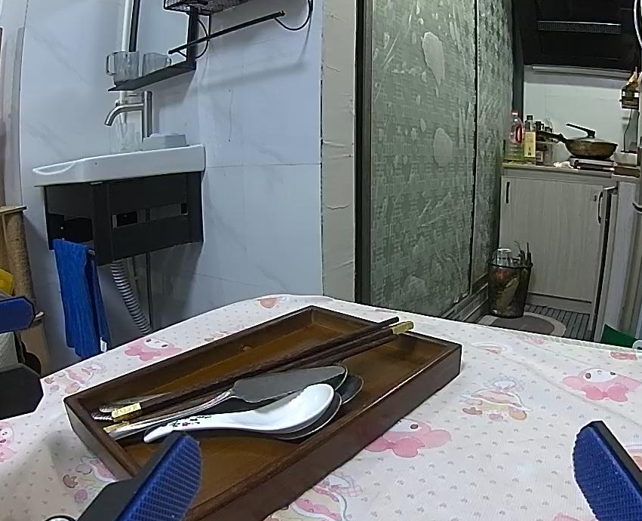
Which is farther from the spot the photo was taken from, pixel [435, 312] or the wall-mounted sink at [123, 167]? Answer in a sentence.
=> From the camera's viewpoint, the farther of pixel [435, 312] and the wall-mounted sink at [123, 167] is pixel [435, 312].
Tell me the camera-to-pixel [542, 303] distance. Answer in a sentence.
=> The range from the camera to pixel [542, 303] is 221 centimetres.
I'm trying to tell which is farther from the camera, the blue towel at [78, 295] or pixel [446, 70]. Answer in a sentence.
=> For the blue towel at [78, 295] versus pixel [446, 70], the deeper object is pixel [446, 70].
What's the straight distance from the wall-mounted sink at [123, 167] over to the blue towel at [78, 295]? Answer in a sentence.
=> The distance separating the wall-mounted sink at [123, 167] and the blue towel at [78, 295] is roughly 38 centimetres.
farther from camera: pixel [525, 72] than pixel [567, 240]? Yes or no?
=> yes
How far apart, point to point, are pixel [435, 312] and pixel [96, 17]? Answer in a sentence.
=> Measured in 3D, the distance from pixel [435, 312] to pixel [96, 17] is 164 centimetres.
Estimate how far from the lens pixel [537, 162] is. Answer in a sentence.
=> The range from the camera to pixel [537, 162] is 223 centimetres.
